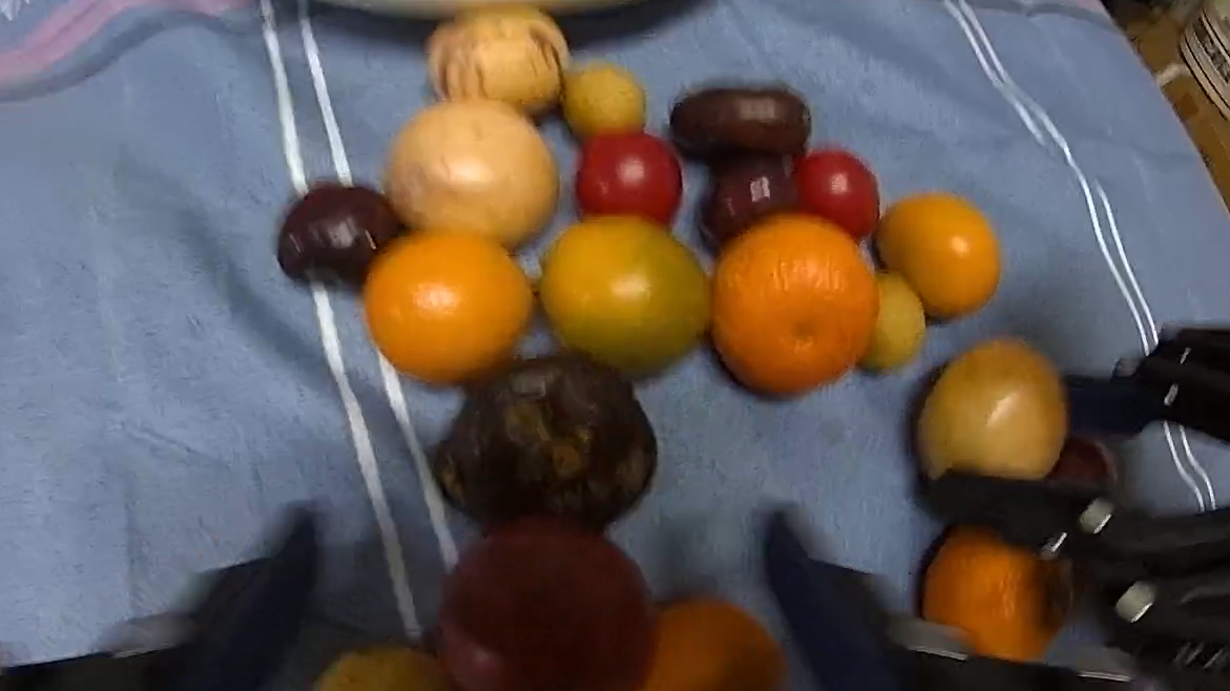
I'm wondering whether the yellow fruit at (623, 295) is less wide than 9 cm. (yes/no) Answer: Yes.
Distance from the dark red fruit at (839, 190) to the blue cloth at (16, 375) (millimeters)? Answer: Approximately 246 mm.
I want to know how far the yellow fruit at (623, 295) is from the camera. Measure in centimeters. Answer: I'd estimate 14.1 cm.
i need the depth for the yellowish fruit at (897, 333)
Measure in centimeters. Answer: It's 15.7 cm away.
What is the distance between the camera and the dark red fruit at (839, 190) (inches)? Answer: Estimated at 6.6 in.
